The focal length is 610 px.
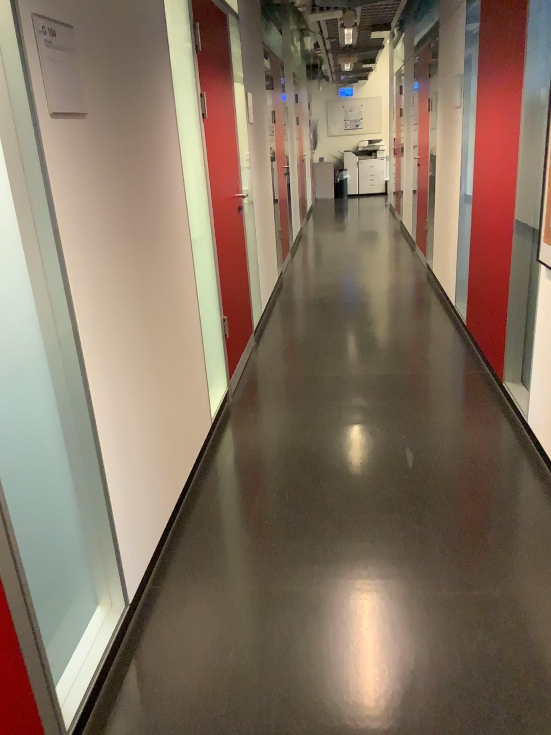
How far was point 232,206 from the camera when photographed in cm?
380

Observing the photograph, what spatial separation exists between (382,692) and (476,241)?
2806 millimetres

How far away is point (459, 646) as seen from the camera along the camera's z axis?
175 centimetres

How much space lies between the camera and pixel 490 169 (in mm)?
3412

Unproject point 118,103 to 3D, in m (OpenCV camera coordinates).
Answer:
(-0.49, -0.80, 1.90)

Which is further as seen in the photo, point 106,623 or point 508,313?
point 508,313

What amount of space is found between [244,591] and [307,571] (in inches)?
9.0

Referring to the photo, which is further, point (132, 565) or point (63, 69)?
point (132, 565)

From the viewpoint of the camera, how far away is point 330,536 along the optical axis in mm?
2271

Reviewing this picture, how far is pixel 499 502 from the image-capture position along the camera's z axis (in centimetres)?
239

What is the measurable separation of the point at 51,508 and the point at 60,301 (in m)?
0.54

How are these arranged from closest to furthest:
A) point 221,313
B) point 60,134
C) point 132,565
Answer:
1. point 60,134
2. point 132,565
3. point 221,313

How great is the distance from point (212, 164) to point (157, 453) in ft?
5.91

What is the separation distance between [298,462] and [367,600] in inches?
36.6

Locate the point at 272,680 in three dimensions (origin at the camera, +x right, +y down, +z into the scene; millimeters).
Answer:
(-5, 886, 1687)

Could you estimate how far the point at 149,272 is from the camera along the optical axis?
7.04 feet

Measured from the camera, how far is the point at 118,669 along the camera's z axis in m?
1.76

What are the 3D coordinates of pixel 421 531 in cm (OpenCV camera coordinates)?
(55, 64, 226)

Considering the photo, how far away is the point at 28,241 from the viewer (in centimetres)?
148

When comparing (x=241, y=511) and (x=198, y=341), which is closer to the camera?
(x=241, y=511)

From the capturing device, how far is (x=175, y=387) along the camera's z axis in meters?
2.40

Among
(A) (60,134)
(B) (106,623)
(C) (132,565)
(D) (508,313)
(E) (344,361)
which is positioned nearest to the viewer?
(A) (60,134)

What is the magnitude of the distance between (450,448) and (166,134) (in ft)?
6.04
